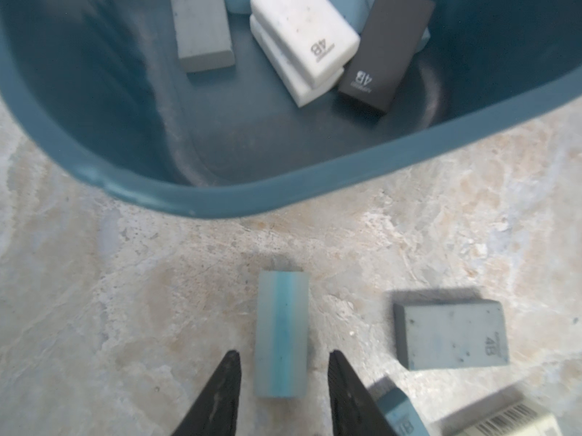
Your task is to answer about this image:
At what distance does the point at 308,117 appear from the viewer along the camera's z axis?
0.119 m

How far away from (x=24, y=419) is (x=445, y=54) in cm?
23.8

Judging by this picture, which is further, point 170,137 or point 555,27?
point 170,137

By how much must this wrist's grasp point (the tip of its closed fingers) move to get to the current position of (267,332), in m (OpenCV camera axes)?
(-0.007, -0.009, 0.002)

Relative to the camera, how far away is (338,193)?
119 millimetres

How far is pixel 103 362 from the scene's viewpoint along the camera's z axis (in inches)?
4.01

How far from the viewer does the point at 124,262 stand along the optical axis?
4.25 inches

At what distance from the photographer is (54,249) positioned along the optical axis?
10.6 centimetres

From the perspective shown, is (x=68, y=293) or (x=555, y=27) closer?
(x=555, y=27)

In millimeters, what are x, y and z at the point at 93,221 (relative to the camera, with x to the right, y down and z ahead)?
(-90, 1, 109)

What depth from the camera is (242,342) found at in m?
0.107

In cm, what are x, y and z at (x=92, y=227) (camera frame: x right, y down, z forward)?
(-9.0, 0.4, 10.9)

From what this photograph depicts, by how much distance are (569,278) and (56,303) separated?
0.238 meters

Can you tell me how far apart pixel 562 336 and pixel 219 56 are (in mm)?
202

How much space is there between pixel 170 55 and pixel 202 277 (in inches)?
3.95

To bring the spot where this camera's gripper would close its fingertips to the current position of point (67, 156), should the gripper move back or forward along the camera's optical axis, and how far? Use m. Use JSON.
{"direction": "back", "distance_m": 0.048}

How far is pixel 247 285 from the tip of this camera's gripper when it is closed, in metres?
0.033

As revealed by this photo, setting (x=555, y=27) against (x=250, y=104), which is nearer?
(x=555, y=27)

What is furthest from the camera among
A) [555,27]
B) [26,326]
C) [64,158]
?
[26,326]

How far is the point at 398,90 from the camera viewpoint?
12.3cm

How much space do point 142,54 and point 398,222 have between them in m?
0.142

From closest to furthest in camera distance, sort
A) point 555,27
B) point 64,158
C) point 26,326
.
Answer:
point 64,158 → point 555,27 → point 26,326

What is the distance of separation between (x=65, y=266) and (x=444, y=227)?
176 millimetres

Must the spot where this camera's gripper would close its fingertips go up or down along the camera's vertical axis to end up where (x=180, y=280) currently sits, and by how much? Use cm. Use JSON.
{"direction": "up", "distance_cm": 2.5}

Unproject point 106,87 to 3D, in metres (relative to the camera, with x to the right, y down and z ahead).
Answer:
(-0.062, -0.041, 0.081)

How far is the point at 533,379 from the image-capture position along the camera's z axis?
114 millimetres

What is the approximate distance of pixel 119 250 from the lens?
108 mm
